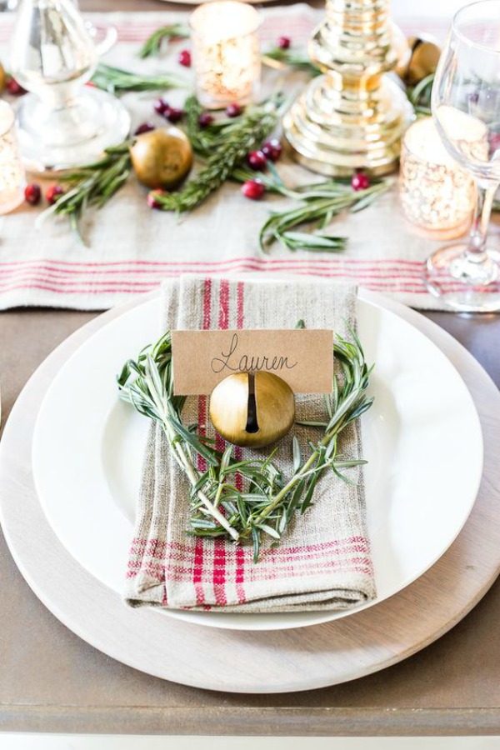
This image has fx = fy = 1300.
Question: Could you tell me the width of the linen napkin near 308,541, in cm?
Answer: Maybe 12.0 cm.

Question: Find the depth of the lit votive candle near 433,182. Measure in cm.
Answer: Somewhere near 100.2 cm.

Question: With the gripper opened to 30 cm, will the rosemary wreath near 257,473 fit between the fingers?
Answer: yes

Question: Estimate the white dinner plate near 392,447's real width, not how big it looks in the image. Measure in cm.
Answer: About 26.5 cm, judging by the image.

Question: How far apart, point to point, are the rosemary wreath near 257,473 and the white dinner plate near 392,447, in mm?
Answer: Around 90 mm, point to point.

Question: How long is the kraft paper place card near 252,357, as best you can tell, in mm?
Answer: Best guess, 94 mm.

